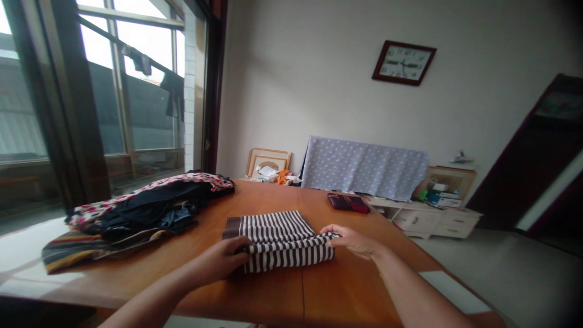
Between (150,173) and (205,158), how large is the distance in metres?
0.63

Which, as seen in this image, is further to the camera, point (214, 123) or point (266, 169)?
point (266, 169)

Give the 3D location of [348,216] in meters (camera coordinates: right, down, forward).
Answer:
(0.270, 0.306, 0.700)

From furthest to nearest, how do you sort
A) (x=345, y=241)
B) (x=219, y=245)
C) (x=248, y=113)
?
(x=248, y=113) → (x=345, y=241) → (x=219, y=245)

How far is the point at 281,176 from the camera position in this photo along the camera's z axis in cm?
154.2

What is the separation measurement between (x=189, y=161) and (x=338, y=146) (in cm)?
158.8

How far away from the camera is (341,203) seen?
0.78 metres

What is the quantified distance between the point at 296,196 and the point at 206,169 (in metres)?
1.17

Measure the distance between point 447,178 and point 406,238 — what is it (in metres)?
2.16

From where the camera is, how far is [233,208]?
0.62 meters

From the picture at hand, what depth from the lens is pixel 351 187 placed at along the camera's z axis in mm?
1658

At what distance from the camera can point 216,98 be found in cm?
133.8

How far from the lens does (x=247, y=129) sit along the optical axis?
5.343ft

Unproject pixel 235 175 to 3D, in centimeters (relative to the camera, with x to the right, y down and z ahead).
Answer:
(-69.9, 11.4, 178.3)

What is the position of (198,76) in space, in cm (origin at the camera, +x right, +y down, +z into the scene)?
(-79.6, -102.6, 122.9)

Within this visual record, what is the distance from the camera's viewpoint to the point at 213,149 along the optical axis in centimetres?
152.7

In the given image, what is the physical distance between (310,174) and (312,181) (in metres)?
0.12

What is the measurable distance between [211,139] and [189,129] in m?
0.23

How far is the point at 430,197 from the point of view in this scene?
1.85m

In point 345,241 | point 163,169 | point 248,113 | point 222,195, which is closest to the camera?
point 345,241

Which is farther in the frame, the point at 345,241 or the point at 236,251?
the point at 345,241

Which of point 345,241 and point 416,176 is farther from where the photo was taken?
point 416,176

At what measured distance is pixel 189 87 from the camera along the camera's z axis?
4.250 feet
